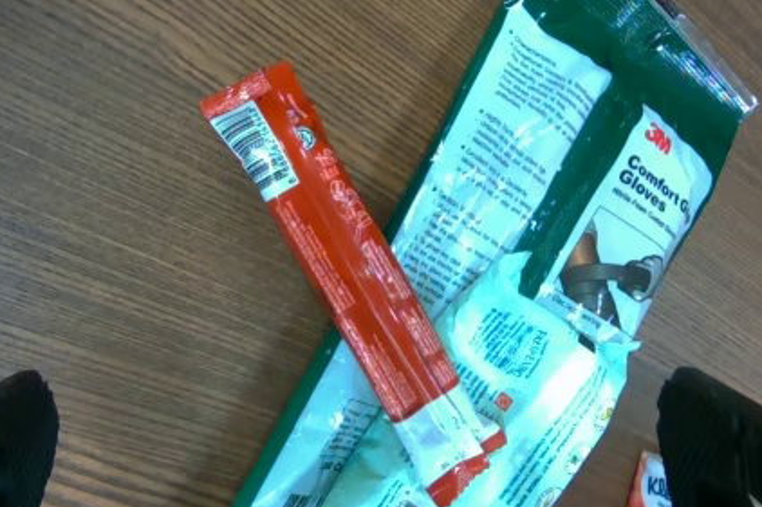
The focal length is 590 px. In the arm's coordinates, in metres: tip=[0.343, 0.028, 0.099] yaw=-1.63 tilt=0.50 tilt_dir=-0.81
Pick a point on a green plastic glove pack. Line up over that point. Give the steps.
Green plastic glove pack: pixel (553, 202)
Going straight down, the gripper lands at: (241, 263)
Offset right in the picture ≈ 0.119 m
Offset up in the picture ≈ 0.019 m
Picture right, in the arm's axes = (cos(yaw), sin(yaw)) = (cos(-1.63), sin(-1.63)) = (-0.059, -0.998)
Picture up, in the arm's axes = (-sin(yaw), cos(yaw)) = (0.998, -0.059)
Move = offset right * picture right + offset up * picture up = 0.119 * (-0.059, -0.998) + 0.019 * (0.998, -0.059) = (0.012, -0.120) m
Target = tip + move = (0.343, 0.028) + (0.012, -0.120) = (0.355, -0.092) m
Length of the move = sqrt(0.012^2 + (-0.120)^2) = 0.121 m
Lined up before moving (within 0.02 m)? 0.121 >= 0.02, so no
